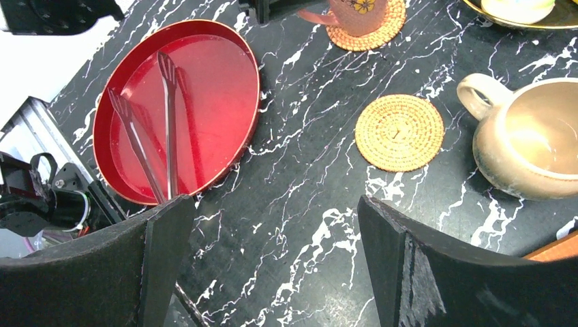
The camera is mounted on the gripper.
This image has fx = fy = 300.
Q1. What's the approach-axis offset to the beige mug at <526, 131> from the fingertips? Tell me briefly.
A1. Approx. 13.4 cm.

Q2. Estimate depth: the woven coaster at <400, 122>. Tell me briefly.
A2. 35.0 cm, roughly.

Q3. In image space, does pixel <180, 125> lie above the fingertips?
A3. Yes.

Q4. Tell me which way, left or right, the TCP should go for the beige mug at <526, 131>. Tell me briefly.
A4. The answer is right.

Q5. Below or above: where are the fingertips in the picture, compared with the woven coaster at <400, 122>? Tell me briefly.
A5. In the picture, the fingertips are below the woven coaster at <400, 122>.

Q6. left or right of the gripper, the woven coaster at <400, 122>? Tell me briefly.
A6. Right, judging by the image.

